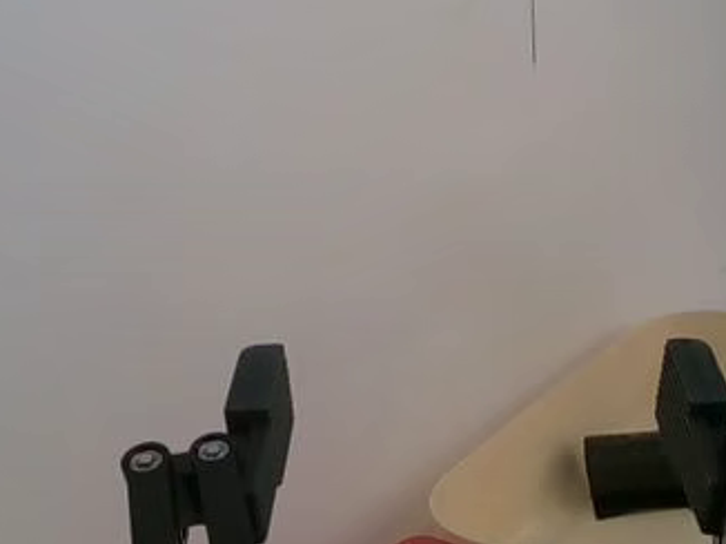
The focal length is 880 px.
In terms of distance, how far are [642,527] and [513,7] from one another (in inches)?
14.48

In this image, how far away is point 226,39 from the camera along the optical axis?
45.4 centimetres

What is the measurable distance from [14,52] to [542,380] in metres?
0.43

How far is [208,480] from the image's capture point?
0.490 ft

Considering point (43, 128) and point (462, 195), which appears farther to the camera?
point (462, 195)

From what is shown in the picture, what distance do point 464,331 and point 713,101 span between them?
1.362 ft

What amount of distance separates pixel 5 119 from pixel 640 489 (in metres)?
0.42

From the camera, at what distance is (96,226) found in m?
0.41

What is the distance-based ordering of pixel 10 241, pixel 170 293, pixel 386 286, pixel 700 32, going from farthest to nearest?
pixel 700 32 > pixel 386 286 > pixel 170 293 > pixel 10 241

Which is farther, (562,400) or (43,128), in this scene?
(562,400)

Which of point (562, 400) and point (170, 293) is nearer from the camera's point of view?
point (170, 293)

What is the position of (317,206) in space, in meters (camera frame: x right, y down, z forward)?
(-0.024, -0.037, 0.502)

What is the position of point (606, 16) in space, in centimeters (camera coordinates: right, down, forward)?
(19.7, -20.6, 69.2)

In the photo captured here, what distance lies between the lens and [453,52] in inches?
22.49

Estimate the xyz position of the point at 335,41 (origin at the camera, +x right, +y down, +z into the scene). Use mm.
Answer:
(-14, -130, 503)

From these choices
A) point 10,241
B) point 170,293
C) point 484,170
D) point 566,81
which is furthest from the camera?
point 566,81

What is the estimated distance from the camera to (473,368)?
60.3cm

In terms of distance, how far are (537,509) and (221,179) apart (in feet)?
1.01

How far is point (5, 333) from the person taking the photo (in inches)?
15.35

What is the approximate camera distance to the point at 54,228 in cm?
40.1

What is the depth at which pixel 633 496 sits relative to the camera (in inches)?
21.78

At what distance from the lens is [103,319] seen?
0.42m

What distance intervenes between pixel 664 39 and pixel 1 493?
24.96 inches
